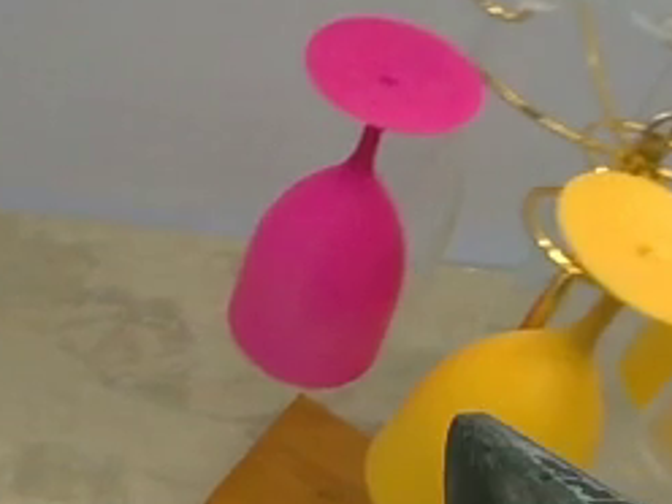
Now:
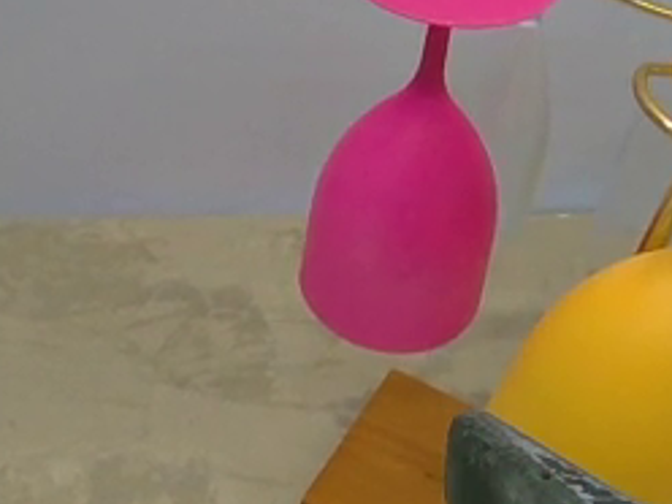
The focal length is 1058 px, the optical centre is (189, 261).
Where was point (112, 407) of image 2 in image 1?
[43, 397]
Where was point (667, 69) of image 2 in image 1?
[555, 192]
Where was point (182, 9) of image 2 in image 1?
[154, 41]
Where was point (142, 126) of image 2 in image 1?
[102, 139]
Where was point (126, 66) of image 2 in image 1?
[95, 84]
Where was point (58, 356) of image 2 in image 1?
out of view
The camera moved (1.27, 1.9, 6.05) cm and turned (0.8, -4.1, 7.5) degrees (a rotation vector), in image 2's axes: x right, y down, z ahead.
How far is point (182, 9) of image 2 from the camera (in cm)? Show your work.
Same point in image 1: (154, 41)
Lens distortion: small
Without the rotation = (154, 41) rotated by (-0.8, 4.1, -7.5) degrees = (202, 58)
Disparity in y = 58 - 9 = 49 px
Pixels from centre = 58 - 261 = -203 px
Depth = (focal length * move down - pixels from centre * move ahead) / disparity = (1058 * 1.9 - (-203) * 6.05) / 49 = (2010.2 - (-1228.15)) / 49 = 3238.35 / 49 = 66.1 cm
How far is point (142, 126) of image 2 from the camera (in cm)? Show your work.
Same point in image 1: (102, 139)
Lens distortion: small
Without the rotation = (102, 139) rotated by (-0.8, 4.1, -7.5) degrees = (164, 162)
Disparity in y = 162 - 126 = 36 px
Pixels from centre = 162 - 261 = -99 px
Depth = (focal length * move down - pixels from centre * move ahead) / disparity = (1058 * 1.9 - (-99) * 6.05) / 36 = (2010.2 - (-598.95)) / 36 = 2609.15 / 36 = 72.5 cm
